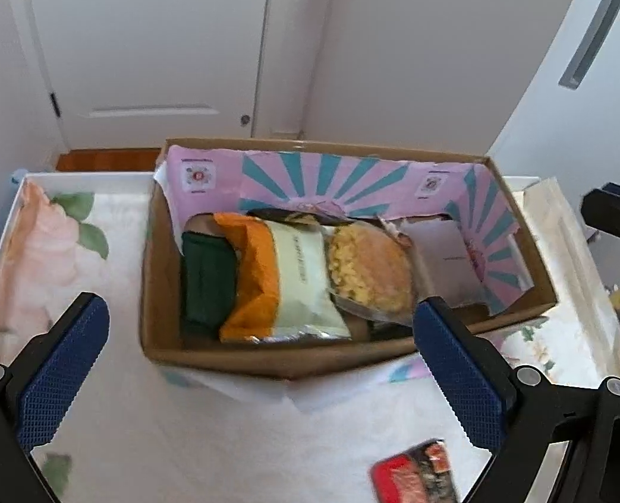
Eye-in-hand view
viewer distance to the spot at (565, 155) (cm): 47.5
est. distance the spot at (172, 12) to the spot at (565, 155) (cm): 104.0
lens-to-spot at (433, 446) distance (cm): 27.1
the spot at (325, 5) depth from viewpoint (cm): 91.5
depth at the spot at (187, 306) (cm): 27.6
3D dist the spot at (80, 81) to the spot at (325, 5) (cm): 84.7
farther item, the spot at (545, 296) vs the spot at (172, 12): spot at (172, 12)
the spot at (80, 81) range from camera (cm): 94.7
